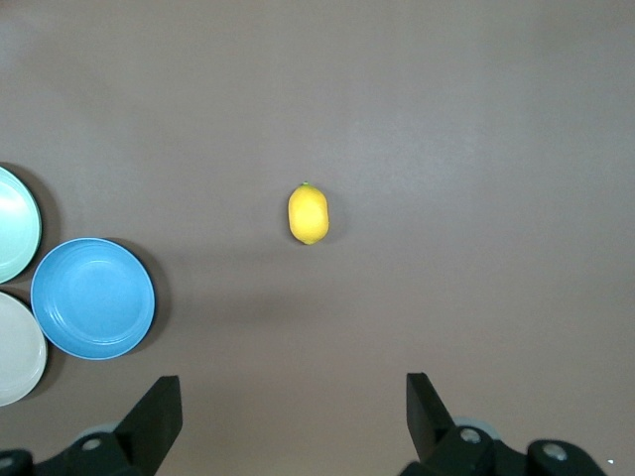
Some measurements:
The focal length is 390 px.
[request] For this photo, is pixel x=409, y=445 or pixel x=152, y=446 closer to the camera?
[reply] pixel x=152, y=446
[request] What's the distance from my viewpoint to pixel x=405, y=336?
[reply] 62.6 centimeters
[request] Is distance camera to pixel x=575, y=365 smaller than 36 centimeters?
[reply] nope
